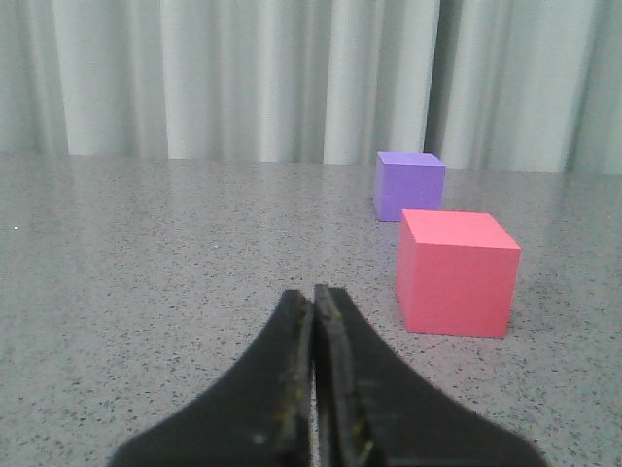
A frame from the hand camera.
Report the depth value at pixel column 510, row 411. Roughly 23.8 centimetres.
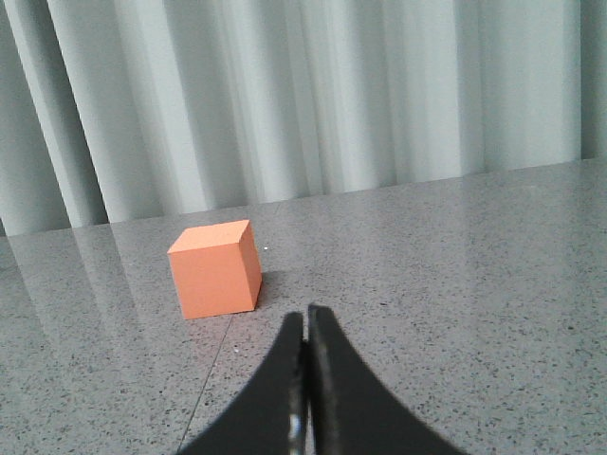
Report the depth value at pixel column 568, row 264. Roughly 38.3 centimetres.
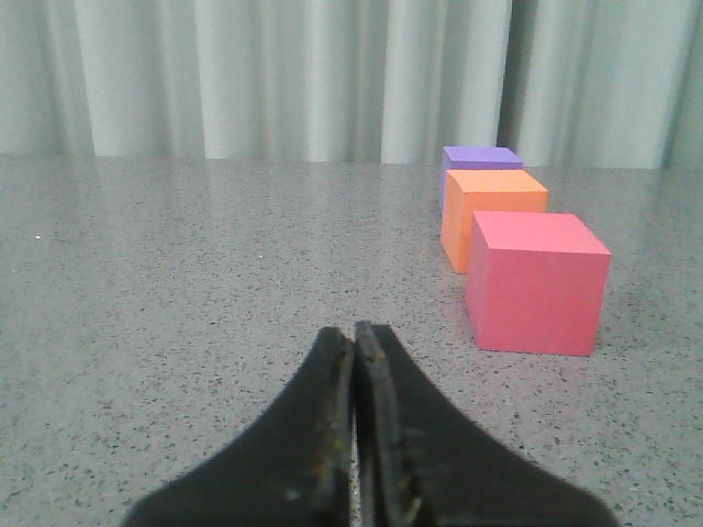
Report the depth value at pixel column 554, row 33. Roughly 64.5 centimetres.
